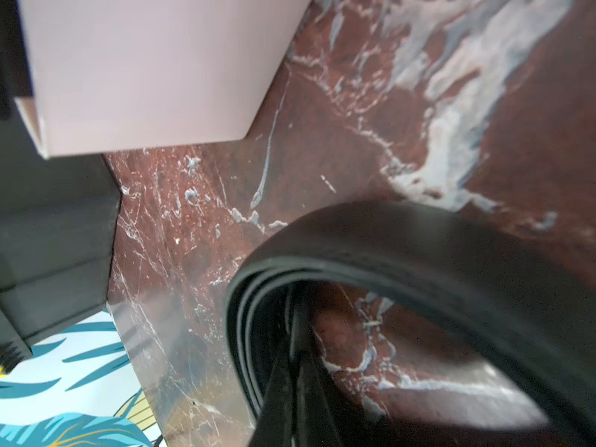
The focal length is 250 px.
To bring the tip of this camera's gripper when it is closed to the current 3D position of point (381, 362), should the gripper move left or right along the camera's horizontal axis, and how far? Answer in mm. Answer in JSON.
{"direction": "right", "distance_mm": 35}

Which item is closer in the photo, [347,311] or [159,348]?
[347,311]

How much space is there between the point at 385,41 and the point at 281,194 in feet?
0.21

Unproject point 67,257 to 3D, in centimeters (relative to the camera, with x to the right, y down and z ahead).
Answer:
(-24.2, 3.3, 25.7)

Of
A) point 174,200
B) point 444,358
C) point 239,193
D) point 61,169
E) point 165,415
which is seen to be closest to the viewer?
point 444,358

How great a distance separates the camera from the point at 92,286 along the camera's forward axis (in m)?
0.35

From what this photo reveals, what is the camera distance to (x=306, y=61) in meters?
0.09

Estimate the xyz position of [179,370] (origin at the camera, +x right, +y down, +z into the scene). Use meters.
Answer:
(-0.128, 0.149, 0.271)

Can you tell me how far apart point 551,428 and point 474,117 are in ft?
0.27

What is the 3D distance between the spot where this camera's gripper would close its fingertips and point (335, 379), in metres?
0.04

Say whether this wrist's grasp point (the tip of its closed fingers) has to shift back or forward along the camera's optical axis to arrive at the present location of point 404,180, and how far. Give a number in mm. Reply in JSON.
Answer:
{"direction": "back", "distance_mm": 18}

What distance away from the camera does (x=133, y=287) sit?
303mm

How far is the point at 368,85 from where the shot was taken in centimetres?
7.7

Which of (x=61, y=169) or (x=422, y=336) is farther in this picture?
(x=61, y=169)

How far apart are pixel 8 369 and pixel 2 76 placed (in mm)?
482

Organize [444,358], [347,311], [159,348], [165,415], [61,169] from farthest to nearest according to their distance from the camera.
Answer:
[165,415], [159,348], [61,169], [347,311], [444,358]

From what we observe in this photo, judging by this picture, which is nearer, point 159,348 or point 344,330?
point 344,330

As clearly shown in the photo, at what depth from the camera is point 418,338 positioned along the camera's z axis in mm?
89

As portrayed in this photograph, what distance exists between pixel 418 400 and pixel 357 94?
105mm

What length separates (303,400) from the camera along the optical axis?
71mm

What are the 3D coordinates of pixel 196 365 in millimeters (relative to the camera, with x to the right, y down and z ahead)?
(-96, 125, 236)

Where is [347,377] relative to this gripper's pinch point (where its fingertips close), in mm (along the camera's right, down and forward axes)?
(24, 16, 20)

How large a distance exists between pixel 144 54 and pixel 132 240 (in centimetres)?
24.4

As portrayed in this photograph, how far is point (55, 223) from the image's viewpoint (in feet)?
0.68

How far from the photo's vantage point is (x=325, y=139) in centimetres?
9.1

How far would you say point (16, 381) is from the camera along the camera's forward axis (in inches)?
15.84

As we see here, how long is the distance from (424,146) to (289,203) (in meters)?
0.06
